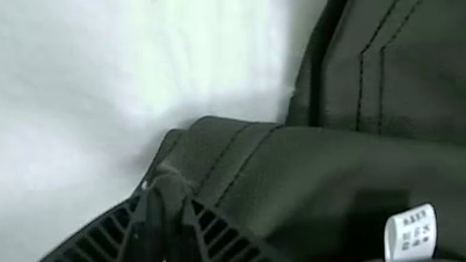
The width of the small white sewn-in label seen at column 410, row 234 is 0.6in.
